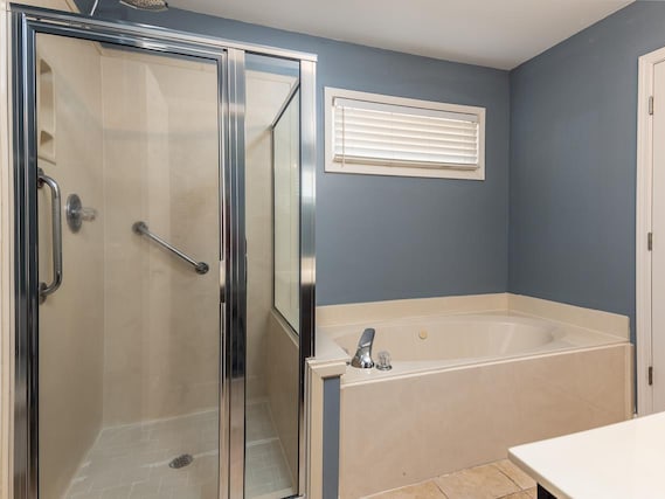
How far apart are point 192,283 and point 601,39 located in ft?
8.80

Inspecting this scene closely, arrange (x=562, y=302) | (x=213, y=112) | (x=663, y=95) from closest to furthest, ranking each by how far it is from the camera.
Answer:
(x=213, y=112)
(x=663, y=95)
(x=562, y=302)

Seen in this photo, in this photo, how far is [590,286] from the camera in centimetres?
218

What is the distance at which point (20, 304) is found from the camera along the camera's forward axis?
1202 millimetres

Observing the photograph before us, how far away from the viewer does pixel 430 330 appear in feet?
8.10

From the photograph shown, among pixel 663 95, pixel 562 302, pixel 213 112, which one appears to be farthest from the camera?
pixel 562 302

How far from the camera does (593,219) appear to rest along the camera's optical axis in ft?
7.09

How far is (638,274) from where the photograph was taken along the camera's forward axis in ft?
6.27

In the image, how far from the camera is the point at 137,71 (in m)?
1.67

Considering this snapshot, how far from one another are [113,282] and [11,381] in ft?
2.37

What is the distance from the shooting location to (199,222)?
69.9 inches

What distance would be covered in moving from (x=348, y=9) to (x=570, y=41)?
4.71ft

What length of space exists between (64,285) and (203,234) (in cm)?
58

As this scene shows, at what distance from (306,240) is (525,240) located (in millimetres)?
1922

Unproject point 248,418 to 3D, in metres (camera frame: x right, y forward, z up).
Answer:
(-0.35, 1.52, -0.70)

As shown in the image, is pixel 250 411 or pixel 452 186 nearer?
pixel 250 411

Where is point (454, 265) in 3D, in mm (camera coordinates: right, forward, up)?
(911, 2696, -123)

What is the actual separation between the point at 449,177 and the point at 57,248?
232 cm

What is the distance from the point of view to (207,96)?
1.52 metres

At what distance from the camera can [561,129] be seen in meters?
2.35

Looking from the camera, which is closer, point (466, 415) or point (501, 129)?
point (466, 415)

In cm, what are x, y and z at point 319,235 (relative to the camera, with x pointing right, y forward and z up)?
(-8, 240, 9)

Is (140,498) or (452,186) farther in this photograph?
(452,186)
